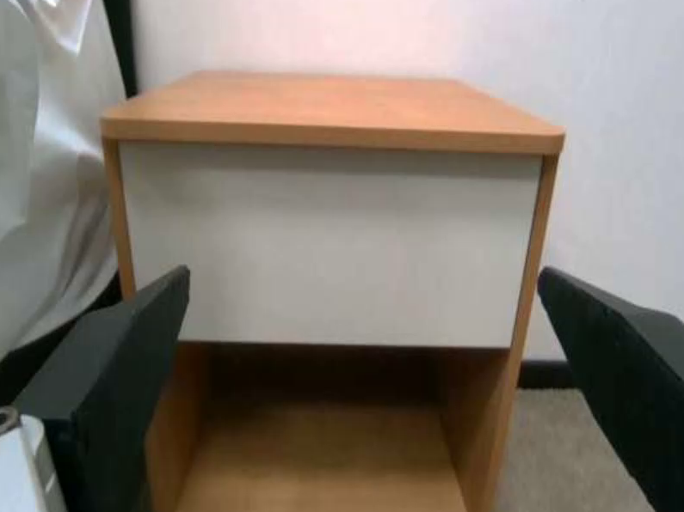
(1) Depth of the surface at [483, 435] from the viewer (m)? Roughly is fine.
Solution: 0.49 meters
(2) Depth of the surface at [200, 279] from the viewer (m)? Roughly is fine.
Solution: 0.38 meters
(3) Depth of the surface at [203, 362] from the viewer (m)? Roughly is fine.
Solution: 0.62 meters
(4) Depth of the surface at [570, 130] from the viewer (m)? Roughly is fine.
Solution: 0.69 meters
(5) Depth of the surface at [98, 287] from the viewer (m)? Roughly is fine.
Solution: 0.42 meters
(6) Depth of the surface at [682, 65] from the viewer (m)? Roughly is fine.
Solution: 0.67 meters
